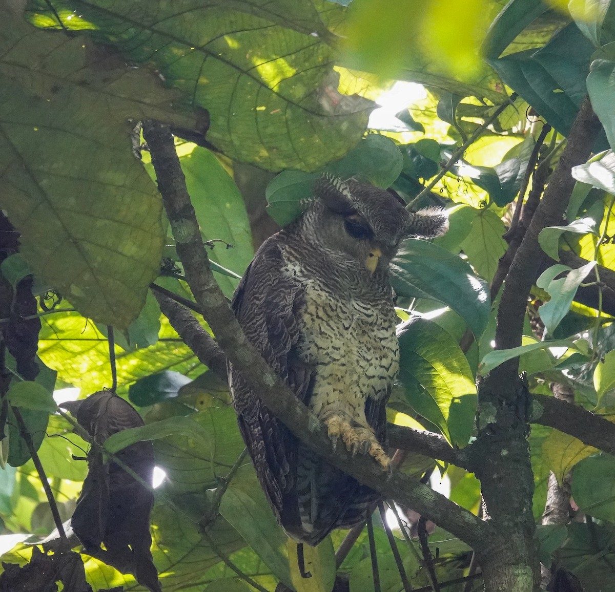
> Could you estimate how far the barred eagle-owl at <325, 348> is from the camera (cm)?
126.8 centimetres.
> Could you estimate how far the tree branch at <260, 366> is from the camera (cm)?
101.1 centimetres.
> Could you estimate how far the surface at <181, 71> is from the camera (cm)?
90.4 centimetres.
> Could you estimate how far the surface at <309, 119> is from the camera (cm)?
92.9 centimetres.
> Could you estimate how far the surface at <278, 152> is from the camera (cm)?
94.0 centimetres.
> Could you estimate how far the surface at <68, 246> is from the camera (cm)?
87.6 centimetres.
